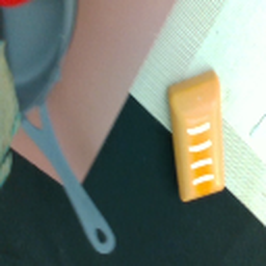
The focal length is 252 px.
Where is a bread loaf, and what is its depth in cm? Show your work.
Location: (198, 136)
Opposite edges: (173, 138), (221, 134)
Size in the image = √((221 − 173)² + (138 − 134)²) = 48 px
Actual size ≈ 4.6 cm
Distance = focal length × actual size ÷ size in the image = 252 × 4.6 ÷ 48 = 24.1 cm
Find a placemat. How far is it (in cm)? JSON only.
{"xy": [223, 53], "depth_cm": 25.4}
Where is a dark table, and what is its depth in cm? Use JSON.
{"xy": [157, 223], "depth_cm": 31.5}
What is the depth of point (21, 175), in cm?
28.2
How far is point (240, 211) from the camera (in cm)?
31.9
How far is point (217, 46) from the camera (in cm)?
25.2
